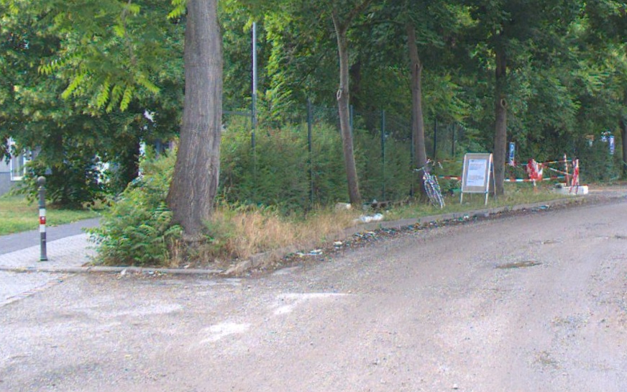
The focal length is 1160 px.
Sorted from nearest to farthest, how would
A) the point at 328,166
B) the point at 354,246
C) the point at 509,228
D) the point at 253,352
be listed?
the point at 253,352 < the point at 354,246 < the point at 509,228 < the point at 328,166

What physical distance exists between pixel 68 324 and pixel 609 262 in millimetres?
7075

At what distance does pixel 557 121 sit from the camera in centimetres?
4314

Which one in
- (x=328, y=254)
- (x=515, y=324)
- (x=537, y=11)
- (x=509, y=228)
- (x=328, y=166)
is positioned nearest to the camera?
(x=515, y=324)

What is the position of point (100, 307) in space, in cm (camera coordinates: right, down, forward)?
(-207, 103, 1169)

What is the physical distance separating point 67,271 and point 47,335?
4525mm

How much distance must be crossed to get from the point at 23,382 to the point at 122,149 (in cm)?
2636

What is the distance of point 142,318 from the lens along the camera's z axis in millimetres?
10842

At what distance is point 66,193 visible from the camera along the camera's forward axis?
32.2 metres

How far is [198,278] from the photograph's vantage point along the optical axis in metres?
13.6

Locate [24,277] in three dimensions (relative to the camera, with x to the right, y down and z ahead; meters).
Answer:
(-3.41, 0.91, 14.27)

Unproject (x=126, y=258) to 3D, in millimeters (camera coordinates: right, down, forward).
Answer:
(-2242, 713, 14438)

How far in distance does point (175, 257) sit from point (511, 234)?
6.43m

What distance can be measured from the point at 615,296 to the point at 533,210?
46.3 feet

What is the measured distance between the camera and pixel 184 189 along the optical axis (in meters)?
14.7

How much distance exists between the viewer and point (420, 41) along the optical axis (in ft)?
76.8

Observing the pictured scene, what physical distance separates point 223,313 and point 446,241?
7.48 metres

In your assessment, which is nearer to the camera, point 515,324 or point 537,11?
point 515,324

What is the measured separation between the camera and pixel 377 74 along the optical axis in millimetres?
31195

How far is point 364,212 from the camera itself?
67.5 ft

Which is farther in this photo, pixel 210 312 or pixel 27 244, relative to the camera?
pixel 27 244

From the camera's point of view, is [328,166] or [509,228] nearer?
[509,228]

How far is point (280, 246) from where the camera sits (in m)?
15.4
